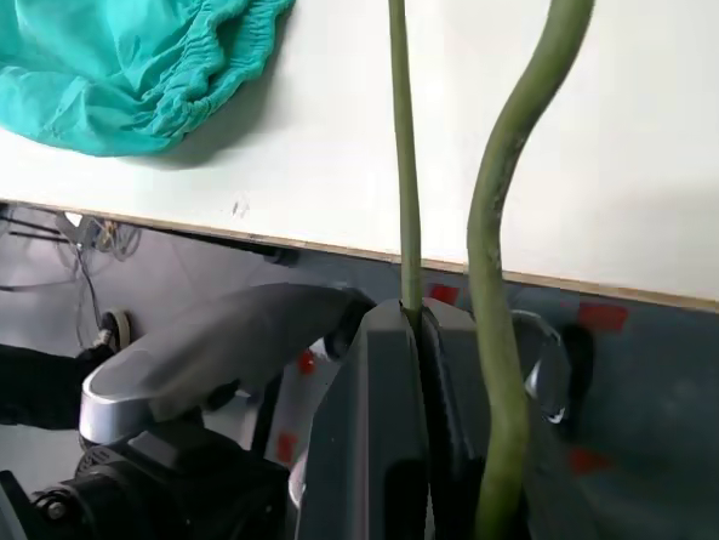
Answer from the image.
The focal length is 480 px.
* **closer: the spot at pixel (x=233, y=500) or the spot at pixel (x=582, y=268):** spot at pixel (x=582, y=268)
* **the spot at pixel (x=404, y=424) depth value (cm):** 6
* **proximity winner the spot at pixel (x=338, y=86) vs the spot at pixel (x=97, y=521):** spot at pixel (x=338, y=86)
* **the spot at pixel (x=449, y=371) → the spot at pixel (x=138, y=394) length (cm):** 37
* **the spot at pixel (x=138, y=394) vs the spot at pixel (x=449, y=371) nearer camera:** spot at pixel (x=449, y=371)
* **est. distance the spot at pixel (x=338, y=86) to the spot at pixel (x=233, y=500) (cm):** 26
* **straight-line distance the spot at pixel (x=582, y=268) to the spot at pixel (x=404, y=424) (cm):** 10
